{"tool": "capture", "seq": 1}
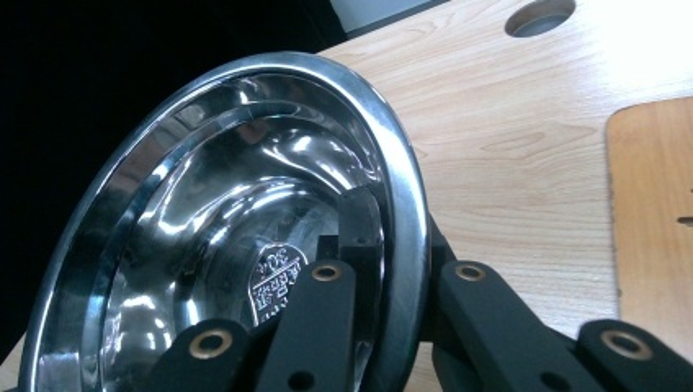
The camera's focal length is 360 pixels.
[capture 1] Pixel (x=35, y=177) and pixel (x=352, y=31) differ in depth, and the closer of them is pixel (x=35, y=177).
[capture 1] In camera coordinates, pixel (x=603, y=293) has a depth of fifteen centimetres.
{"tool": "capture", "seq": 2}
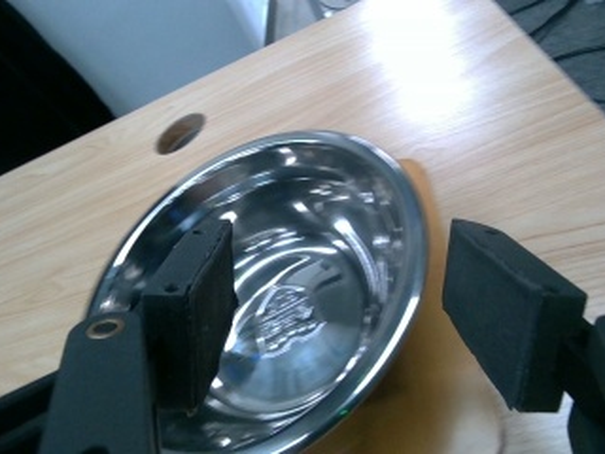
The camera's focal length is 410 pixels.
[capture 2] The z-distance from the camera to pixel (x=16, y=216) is thirty-nine centimetres.
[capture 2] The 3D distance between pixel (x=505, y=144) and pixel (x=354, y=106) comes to ten centimetres.
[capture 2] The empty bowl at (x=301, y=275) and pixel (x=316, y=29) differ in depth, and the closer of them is the empty bowl at (x=301, y=275).
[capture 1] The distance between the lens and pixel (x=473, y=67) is twenty-nine centimetres.
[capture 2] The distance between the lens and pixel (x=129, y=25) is one hundred sixty centimetres.
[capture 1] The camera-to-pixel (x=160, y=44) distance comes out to one hundred fifteen centimetres.
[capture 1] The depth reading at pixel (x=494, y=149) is twenty-two centimetres.
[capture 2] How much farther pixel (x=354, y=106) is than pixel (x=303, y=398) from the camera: twelve centimetres.
